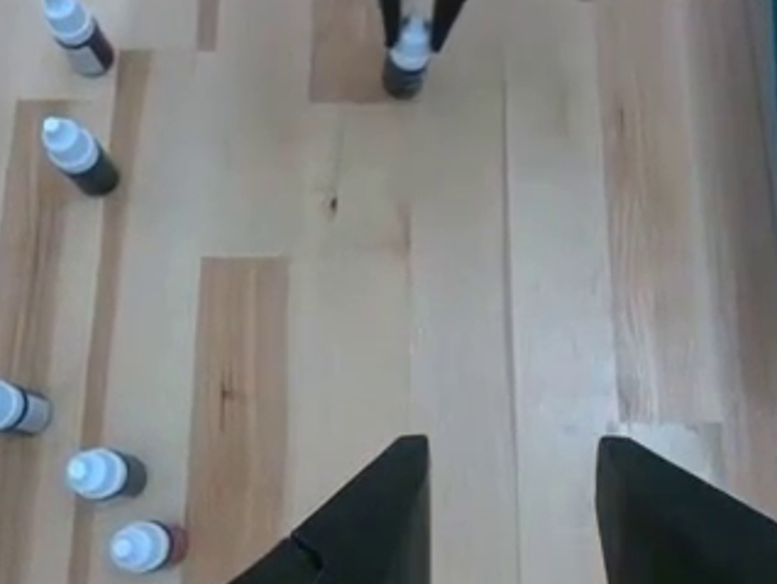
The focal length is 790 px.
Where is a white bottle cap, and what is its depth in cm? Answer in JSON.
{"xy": [145, 543], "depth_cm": 27.9}
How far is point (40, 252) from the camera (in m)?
0.339
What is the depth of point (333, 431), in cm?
32.7
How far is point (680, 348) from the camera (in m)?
0.342
